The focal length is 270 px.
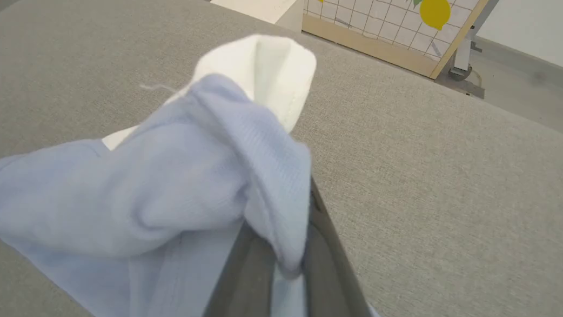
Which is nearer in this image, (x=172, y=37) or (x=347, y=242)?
(x=347, y=242)

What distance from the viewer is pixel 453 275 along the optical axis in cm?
21.7

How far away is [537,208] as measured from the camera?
0.252 meters

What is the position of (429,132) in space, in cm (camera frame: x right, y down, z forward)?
(16.2, -2.8, 28.9)

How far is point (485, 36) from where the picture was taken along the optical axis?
2.646 feet

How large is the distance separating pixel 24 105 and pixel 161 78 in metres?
0.157

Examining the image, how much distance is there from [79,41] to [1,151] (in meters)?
0.168

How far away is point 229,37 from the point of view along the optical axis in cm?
35.4

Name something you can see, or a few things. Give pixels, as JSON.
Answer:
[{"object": "blue fabric", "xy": [176, 185]}]

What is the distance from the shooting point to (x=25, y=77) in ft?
1.012

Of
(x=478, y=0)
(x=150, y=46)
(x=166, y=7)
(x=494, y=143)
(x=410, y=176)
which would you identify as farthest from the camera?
(x=478, y=0)

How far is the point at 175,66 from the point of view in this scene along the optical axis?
316 mm

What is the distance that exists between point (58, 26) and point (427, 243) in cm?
53.0

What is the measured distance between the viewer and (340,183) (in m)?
0.251

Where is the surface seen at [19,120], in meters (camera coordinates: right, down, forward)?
(-0.290, -0.042, 0.278)

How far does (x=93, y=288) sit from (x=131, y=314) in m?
0.042

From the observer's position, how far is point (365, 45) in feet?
2.793

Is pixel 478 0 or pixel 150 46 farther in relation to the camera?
pixel 478 0
